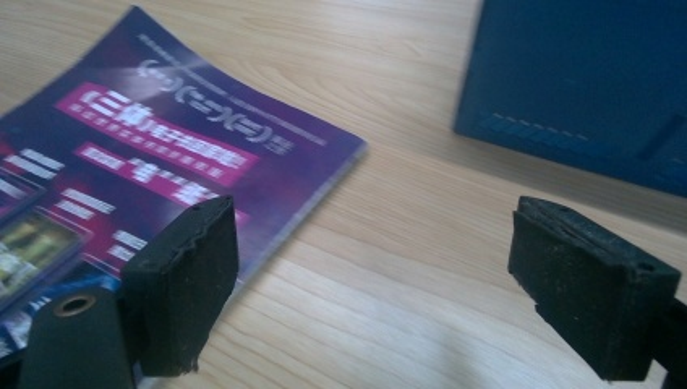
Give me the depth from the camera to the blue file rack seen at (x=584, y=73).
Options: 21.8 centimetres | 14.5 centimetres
14.5 centimetres
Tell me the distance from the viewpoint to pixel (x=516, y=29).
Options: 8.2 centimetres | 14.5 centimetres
14.5 centimetres
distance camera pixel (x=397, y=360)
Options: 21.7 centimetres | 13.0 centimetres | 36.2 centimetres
13.0 centimetres
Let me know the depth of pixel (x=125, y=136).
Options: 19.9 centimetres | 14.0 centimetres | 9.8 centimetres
19.9 centimetres
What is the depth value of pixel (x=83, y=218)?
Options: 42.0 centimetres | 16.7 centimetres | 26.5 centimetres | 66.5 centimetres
16.7 centimetres
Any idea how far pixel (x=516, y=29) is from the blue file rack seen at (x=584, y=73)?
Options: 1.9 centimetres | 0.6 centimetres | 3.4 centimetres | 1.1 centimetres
3.4 centimetres
